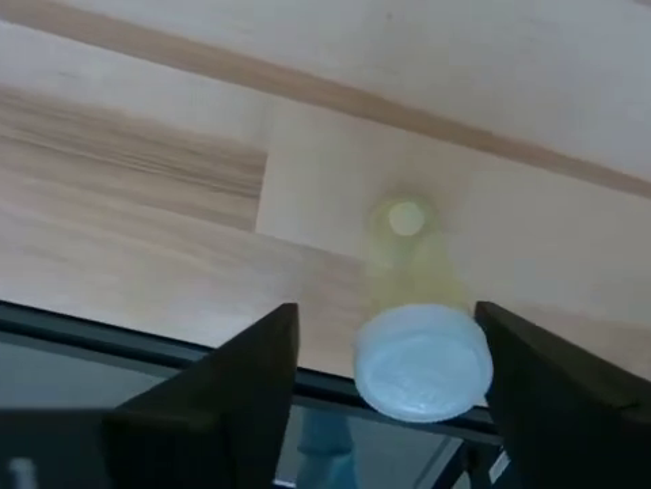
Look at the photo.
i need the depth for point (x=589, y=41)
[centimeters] Point (x=589, y=41) sits about 9.8cm away.
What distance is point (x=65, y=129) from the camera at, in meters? Looks like 0.120m.
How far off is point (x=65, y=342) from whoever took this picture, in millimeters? That's 158mm.
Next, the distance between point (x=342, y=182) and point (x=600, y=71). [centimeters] ~6.8cm
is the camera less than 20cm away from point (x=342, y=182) yep
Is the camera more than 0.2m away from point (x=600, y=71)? nope
